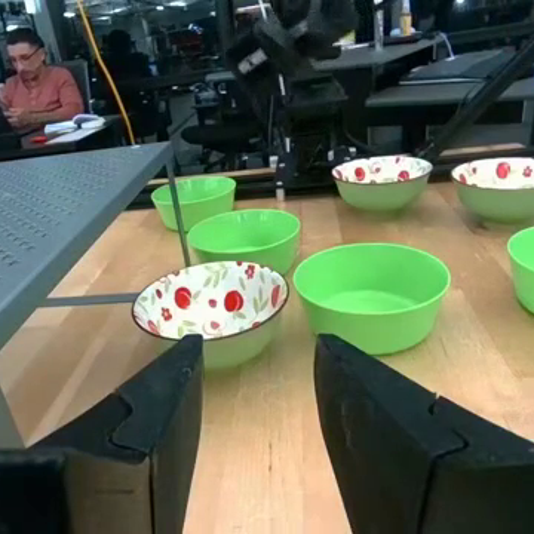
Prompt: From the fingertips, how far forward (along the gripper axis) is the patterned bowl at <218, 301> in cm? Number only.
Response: 29.6

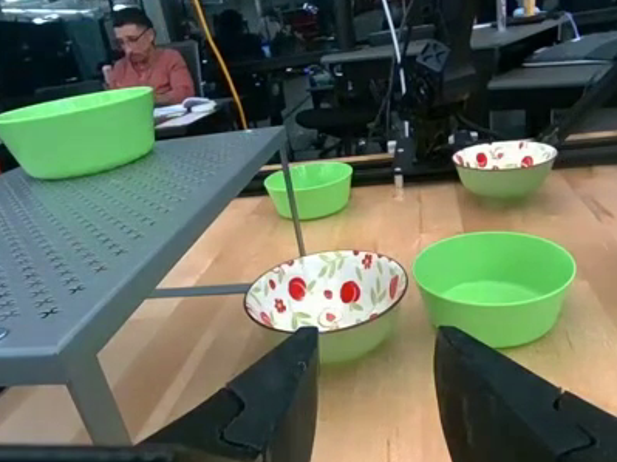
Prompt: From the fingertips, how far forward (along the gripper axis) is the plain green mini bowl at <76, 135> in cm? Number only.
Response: 25.9

